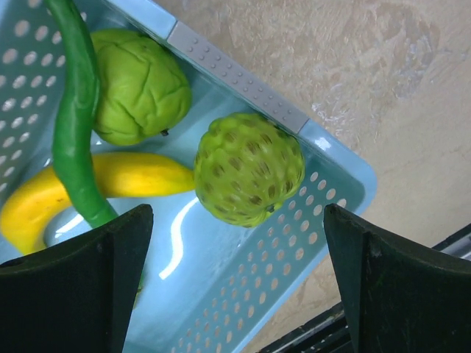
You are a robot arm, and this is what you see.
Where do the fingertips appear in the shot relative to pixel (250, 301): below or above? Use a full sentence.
The fingertips appear above pixel (250, 301) in the shot.
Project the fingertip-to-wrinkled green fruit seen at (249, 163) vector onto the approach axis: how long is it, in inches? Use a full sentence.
The approach-axis offset between the TCP and the wrinkled green fruit seen at (249, 163) is 1.1 in.
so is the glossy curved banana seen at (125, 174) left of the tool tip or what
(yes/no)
yes
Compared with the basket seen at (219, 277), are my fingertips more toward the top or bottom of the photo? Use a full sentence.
The fingertips are closer to the top edge than the basket seen at (219, 277).
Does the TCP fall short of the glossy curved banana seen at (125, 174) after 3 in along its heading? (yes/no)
no
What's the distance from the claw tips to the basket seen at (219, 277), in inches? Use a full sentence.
The separation between the fingertips and the basket seen at (219, 277) measures 5.7 in.
